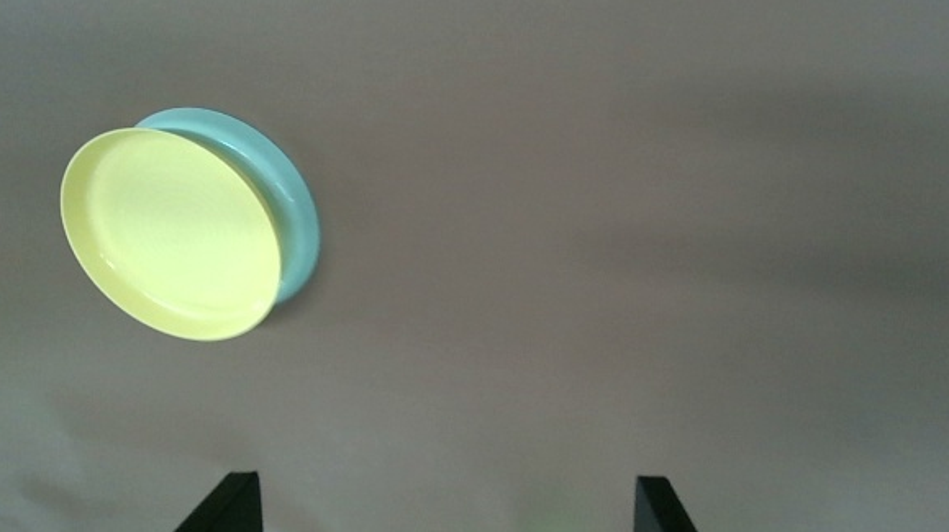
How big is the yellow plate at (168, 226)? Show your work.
True size ≈ 19.0 cm
Edge pixels: (84, 146), (259, 320)
Size in pixels = √((259 - 84)² + (320 - 146)²) = 247 px
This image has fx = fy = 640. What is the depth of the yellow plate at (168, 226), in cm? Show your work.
Depth = focal length · true size / size in pixels = 640 · 19.0 / 247 = 49.2 cm
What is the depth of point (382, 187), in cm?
50.3
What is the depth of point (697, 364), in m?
0.53
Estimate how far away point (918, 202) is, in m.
0.44
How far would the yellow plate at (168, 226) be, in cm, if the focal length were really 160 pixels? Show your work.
Depth = focal length · true size / size in pixels = 160 · 19.0 / 247 = 12.3 cm
